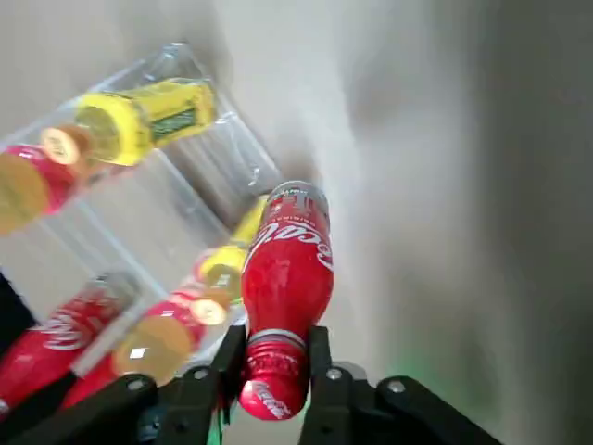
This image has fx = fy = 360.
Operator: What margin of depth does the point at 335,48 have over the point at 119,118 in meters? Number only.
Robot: 0.090
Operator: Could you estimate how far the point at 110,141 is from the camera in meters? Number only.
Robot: 0.305
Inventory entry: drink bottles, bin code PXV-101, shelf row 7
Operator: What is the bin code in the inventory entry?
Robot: PXV-101
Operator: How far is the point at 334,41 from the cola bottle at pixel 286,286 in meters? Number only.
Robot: 0.329
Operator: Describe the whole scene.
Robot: A black gripper holds a red Coca-Cola bottle over a pale, smooth surface. On the left, a clear plastic bin holds more drink bottles with red, pink and yellow coloring. The right side is mostly empty and falls into grey shadow.
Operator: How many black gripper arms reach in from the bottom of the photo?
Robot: Two
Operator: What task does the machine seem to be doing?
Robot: It seems to be moving a red Coca-Cola bottle into or out of a clear bin of drinks.
